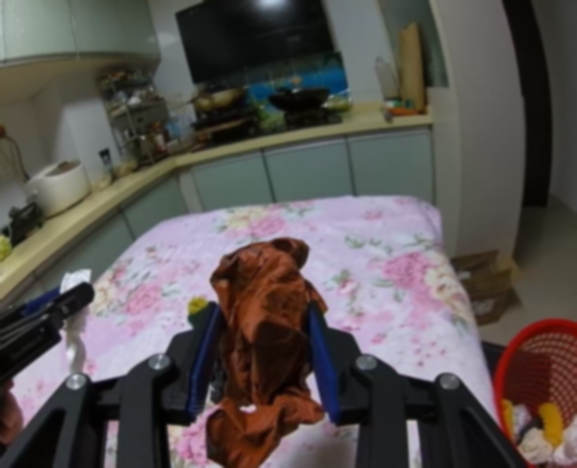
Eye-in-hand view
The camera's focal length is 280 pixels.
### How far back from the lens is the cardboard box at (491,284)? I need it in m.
0.861 metres.

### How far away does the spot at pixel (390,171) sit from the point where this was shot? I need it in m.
1.150 metres.

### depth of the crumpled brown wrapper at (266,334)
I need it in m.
0.091 metres.

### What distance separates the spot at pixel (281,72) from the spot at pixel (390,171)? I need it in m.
0.904 metres.

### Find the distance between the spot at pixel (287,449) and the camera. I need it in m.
0.181 metres.

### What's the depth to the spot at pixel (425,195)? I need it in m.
1.180 metres.

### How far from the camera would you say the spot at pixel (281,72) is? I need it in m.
1.487 metres.

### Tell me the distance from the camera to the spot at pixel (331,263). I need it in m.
0.409 metres.

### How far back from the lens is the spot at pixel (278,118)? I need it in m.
1.623 metres.

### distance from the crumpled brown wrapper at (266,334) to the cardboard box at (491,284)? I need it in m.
1.111 metres.

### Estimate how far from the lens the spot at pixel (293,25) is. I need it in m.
1.244 metres.

